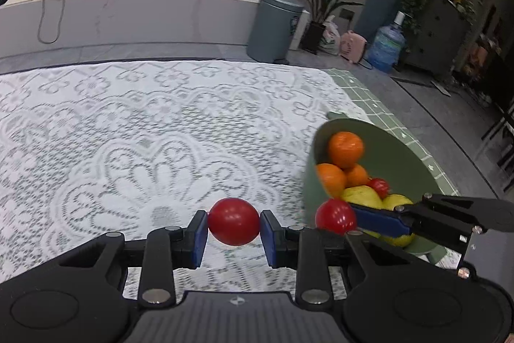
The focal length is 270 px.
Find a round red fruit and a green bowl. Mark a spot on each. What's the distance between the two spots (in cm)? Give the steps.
Round red fruit: pixel (234, 221), depth ≈ 14.7 cm
Green bowl: pixel (395, 157), depth ≈ 33.7 cm
Gap across the image ≈ 22.8 cm
Depth gap = 33.7 - 14.7 = 19.0 cm
Total distance = √(gap across the image² + depth gap²) = √(22.8² + 19.0²) = 29.7 cm
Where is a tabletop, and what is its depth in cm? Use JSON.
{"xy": [54, 135], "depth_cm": 30.0}
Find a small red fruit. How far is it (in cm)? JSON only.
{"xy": [379, 187], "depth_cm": 29.8}
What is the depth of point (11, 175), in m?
0.239
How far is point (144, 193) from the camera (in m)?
0.277
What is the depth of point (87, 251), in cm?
8.1
